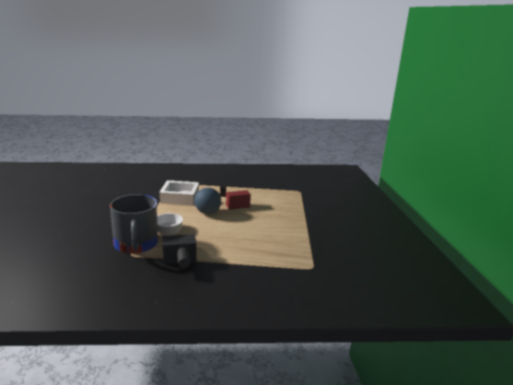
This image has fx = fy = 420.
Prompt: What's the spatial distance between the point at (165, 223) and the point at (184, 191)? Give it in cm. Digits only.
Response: 18.3

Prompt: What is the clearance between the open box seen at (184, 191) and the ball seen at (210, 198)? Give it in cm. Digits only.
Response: 2.3

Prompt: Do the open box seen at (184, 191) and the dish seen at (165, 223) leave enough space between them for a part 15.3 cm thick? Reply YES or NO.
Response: NO

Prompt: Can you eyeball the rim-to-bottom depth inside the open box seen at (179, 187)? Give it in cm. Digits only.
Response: 2.4

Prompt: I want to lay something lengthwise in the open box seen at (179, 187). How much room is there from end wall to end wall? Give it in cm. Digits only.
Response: 7.1

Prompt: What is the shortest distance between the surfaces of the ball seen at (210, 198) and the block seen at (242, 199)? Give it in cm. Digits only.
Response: 2.2

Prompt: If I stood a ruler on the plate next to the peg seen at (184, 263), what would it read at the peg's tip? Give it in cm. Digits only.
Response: 4.2

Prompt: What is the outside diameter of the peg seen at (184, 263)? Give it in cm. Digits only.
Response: 2.2

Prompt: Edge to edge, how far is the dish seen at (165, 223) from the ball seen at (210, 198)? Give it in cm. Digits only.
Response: 5.8

